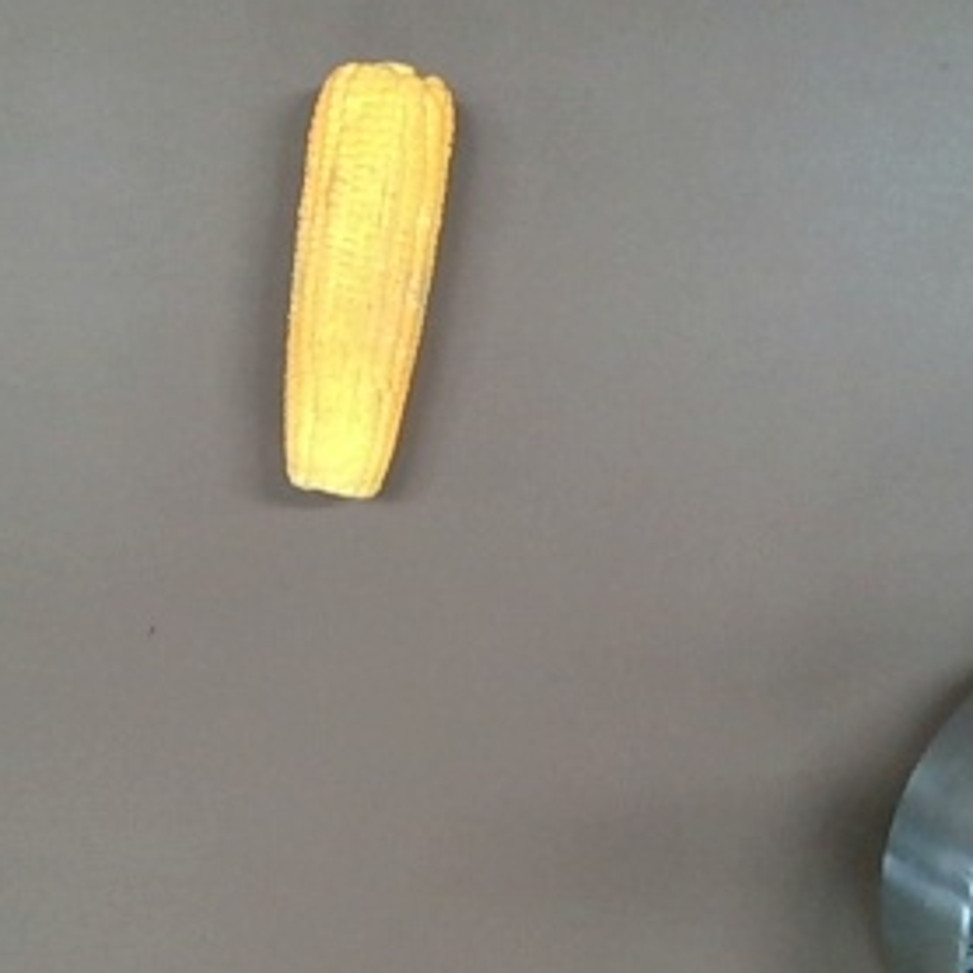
(1) The corn at 376,166: how long, in cm? No need to be exact. Leave out the unit.
Solution: 15
(2) Let's figure out how wide the corn at 376,166 is. Report lengths in cm. No need to be exact. Leave out the unit.
Solution: 5
(3) Compute the depth of the corn at 376,166 in camera coordinates. Report lengths in cm. No need to be exact. Leave out the unit.
Solution: 47
